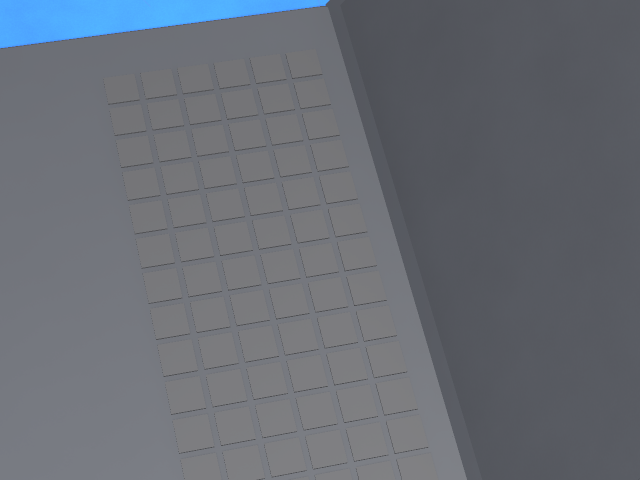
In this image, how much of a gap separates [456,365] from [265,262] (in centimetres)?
10.5

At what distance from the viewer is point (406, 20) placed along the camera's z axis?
29.69 inches

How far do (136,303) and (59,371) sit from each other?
0.160 feet

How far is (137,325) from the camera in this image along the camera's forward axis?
0.708 m

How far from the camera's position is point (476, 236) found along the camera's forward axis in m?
0.697

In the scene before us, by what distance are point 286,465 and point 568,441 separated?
12.7cm

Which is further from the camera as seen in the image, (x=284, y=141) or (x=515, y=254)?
(x=284, y=141)

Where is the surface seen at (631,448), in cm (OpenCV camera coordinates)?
(12.5, 8.3, 61.0)

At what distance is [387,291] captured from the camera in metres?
0.729

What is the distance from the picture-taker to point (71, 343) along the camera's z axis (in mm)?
700

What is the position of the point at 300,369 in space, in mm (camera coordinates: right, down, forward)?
(-9, 60, 704)

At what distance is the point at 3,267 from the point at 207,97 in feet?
0.450

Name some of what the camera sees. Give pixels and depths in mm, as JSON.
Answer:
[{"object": "laptop", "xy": [325, 246], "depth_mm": 737}]

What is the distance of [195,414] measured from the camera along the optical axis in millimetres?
689

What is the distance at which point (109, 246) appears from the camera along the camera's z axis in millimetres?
727

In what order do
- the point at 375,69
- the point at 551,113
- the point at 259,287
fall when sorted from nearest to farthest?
the point at 551,113 < the point at 259,287 < the point at 375,69

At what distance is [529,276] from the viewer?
26.24 inches

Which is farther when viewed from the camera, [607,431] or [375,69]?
[375,69]
